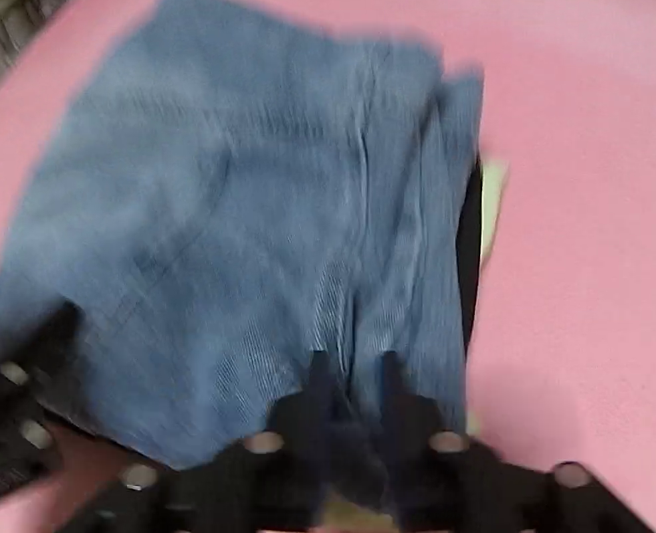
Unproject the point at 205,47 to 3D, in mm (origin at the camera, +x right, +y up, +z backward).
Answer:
(-81, 139, -228)

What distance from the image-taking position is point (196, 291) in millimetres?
175

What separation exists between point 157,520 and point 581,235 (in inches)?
10.30

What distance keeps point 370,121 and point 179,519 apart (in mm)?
188

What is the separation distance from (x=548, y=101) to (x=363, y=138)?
201mm

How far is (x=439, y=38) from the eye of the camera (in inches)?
13.87

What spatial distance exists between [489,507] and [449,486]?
1.3 centimetres

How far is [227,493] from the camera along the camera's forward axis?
0.067 metres

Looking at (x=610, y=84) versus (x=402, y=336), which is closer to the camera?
(x=402, y=336)

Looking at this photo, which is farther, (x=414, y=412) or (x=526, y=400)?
(x=526, y=400)

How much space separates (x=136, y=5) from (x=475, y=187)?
0.728 m

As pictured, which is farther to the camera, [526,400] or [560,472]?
[526,400]

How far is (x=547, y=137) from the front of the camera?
268mm

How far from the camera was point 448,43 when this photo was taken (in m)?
0.345

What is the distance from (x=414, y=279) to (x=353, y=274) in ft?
0.088

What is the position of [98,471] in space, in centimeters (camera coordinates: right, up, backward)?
(-14.5, -12.8, -20.5)

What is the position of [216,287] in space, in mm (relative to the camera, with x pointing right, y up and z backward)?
(-49, -9, -177)

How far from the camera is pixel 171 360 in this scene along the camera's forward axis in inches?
6.39

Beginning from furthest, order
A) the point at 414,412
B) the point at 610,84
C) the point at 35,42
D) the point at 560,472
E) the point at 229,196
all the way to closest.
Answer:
the point at 35,42
the point at 610,84
the point at 229,196
the point at 414,412
the point at 560,472

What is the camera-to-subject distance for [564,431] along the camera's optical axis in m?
0.173

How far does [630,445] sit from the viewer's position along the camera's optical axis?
0.158 meters

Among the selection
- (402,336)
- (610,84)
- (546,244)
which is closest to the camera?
(402,336)

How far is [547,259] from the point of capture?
8.73 inches
